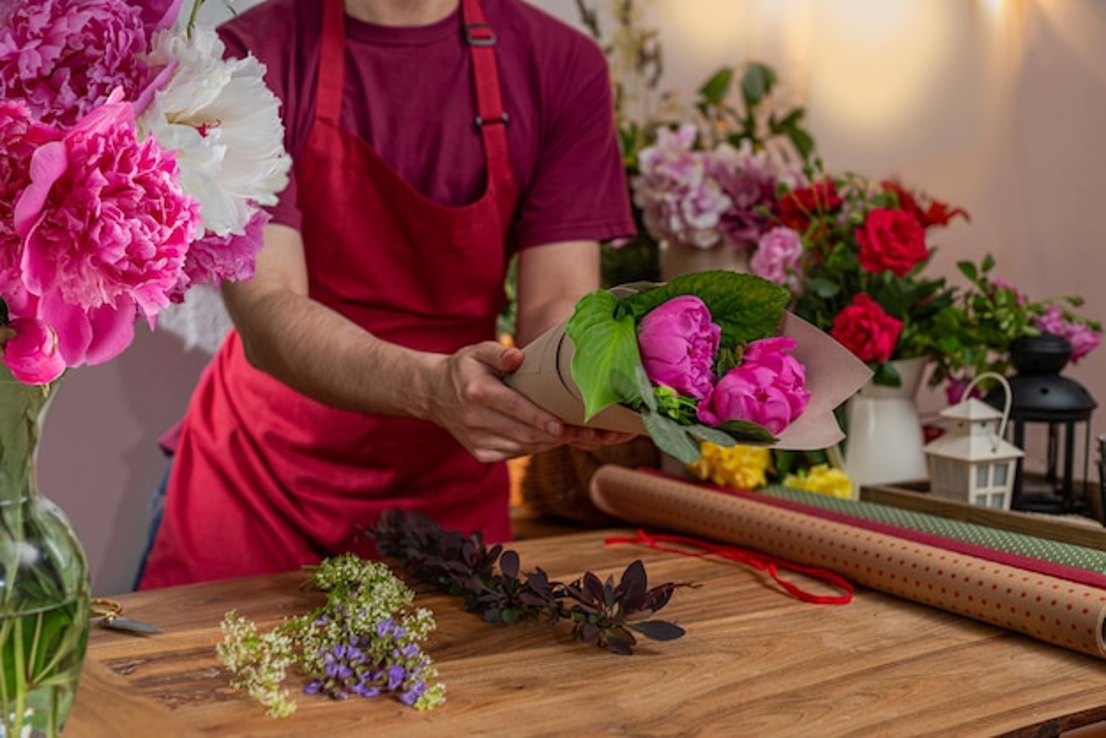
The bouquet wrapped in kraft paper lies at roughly 2.04 metres from the camera.
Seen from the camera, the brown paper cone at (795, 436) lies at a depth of 2.07 metres.
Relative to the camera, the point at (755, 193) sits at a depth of 3.39 metres.
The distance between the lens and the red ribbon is 2.62 metres.
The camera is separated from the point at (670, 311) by 2.04 metres.
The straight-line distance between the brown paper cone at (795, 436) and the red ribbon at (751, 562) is 0.58 metres.
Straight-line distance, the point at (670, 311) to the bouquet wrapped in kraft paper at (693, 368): 0.06 metres.
